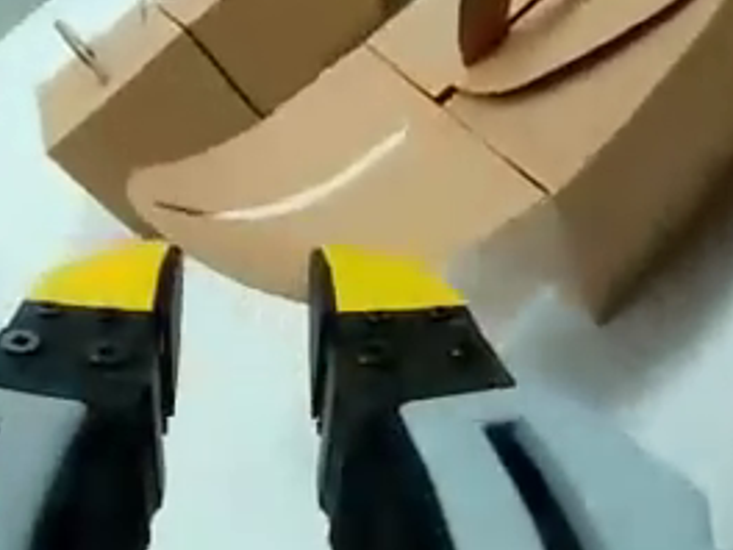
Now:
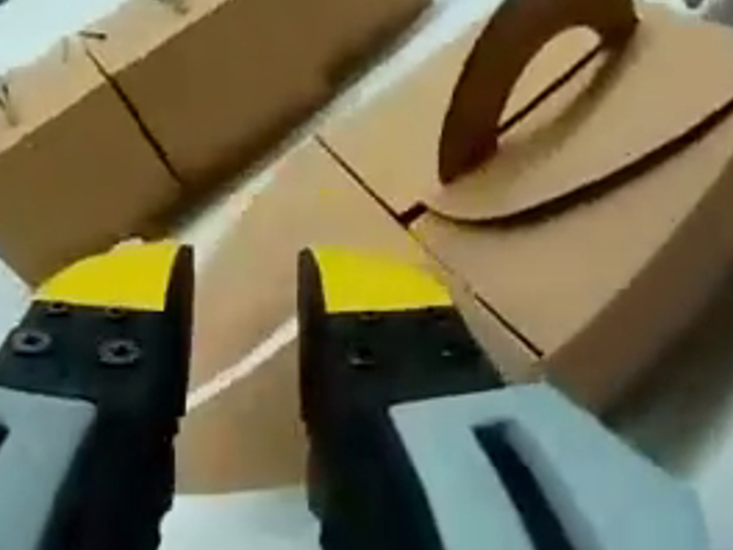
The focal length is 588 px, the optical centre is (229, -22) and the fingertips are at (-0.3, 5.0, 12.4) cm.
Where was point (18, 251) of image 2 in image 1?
[119, 194]
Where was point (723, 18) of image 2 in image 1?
out of view
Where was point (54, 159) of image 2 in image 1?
[142, 109]
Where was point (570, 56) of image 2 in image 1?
out of view
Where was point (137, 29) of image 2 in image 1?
out of view
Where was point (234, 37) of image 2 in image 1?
out of view
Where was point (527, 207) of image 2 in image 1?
[536, 77]
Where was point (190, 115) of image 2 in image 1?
[260, 51]
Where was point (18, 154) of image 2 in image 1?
[110, 108]
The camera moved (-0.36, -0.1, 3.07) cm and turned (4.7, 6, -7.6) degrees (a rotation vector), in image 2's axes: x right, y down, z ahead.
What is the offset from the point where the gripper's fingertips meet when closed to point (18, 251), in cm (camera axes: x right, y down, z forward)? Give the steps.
In image 1: (119, 194)
Lens distortion: too large to triangulate
Depth by eye ~ 24.6 cm
Right of the camera ~ -10.1 cm
Down from the camera ~ 13.0 cm
Offset = (right, down, depth) - fingertips = (-10.1, 13.0, 24.6) - (-0.3, 5.0, 12.4) = (-9.8, 8.0, 12.2) cm
Would closing now pinch that exact spot? no
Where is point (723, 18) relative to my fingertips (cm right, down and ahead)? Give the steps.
In image 1: out of view, so can't triangulate
Depth by eye ~ 20.4 cm
Right of the camera ~ 23.3 cm
Down from the camera ~ 1.8 cm
Offset = (right, down, depth) - fingertips = (23.3, 1.8, 20.4) - (-0.3, 5.0, 12.4) = (23.6, -3.2, 8.0) cm
Would closing now pinch that exact spot? no
